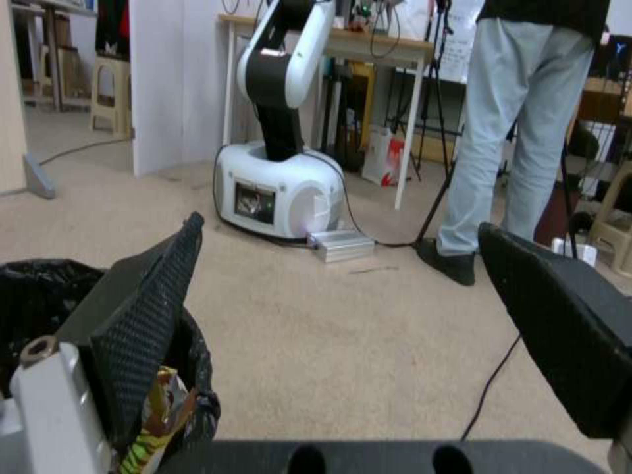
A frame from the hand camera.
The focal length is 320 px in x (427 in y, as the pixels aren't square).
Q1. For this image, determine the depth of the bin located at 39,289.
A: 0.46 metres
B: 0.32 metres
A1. B: 0.32 metres

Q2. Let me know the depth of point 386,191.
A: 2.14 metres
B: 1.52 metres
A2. A: 2.14 metres

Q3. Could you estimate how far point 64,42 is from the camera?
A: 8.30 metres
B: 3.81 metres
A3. B: 3.81 metres

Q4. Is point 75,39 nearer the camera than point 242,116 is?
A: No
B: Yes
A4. A: No

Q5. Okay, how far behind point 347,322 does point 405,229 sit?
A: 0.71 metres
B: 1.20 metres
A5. A: 0.71 metres

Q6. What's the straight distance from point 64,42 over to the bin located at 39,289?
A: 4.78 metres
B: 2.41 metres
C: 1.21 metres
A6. A: 4.78 metres

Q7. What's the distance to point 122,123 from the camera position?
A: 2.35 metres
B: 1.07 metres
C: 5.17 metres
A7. A: 2.35 metres

